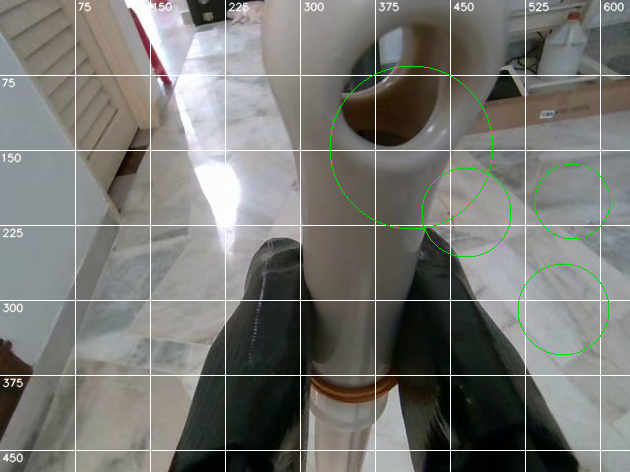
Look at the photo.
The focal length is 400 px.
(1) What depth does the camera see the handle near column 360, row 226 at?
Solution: about 6.1 cm
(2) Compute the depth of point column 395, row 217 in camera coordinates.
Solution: about 6.1 cm
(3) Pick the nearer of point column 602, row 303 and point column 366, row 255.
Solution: point column 366, row 255
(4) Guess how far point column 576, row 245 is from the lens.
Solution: about 105.6 cm
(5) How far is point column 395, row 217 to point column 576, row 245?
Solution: about 119.8 cm
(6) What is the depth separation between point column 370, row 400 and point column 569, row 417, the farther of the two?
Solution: about 67.3 cm
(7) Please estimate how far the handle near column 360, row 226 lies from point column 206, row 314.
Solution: about 104.8 cm
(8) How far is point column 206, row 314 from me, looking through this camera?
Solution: about 104.5 cm
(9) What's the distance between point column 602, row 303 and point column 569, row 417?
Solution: about 30.2 cm
